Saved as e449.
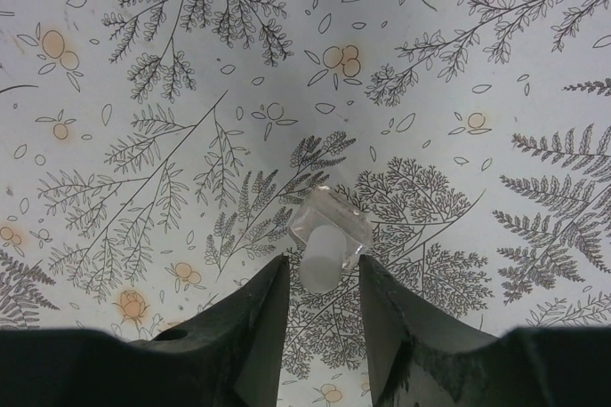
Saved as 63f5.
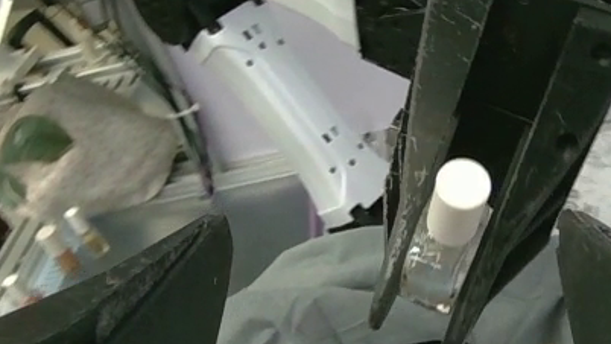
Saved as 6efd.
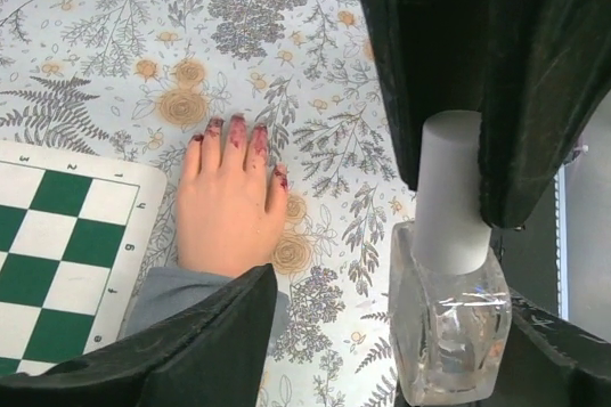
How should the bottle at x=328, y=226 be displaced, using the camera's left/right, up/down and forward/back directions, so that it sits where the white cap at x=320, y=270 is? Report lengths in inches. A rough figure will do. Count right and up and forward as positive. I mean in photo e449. (0, -1, -1)
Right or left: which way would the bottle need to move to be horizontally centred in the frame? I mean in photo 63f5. left
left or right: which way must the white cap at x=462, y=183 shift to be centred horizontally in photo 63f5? left
